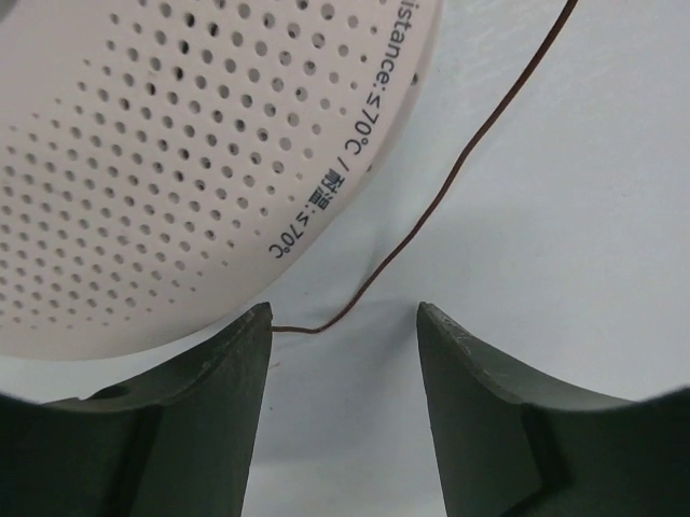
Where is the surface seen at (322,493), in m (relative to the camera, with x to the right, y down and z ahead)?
(-0.011, 0.106, 0.186)

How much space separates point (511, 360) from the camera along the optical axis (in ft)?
0.303

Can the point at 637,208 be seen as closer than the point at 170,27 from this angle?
No

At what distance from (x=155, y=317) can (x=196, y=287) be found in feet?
0.045

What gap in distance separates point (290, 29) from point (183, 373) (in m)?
0.068

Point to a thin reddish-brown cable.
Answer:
(453, 178)

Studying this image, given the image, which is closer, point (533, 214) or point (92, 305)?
point (92, 305)

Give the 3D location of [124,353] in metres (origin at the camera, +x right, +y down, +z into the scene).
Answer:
(-0.053, 0.023, 0.100)

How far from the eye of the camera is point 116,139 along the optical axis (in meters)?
0.083

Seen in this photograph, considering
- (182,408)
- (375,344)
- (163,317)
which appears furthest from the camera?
(375,344)

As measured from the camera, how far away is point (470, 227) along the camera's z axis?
0.141 m

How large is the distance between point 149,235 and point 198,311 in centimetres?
1.9

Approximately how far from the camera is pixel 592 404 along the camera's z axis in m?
0.063

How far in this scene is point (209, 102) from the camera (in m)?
0.077

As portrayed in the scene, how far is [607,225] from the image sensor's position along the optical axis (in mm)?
134

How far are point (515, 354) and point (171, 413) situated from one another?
0.124 m

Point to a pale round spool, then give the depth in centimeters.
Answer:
[162,162], 8.2 centimeters

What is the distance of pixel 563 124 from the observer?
0.418 ft

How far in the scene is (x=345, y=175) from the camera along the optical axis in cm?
7.6
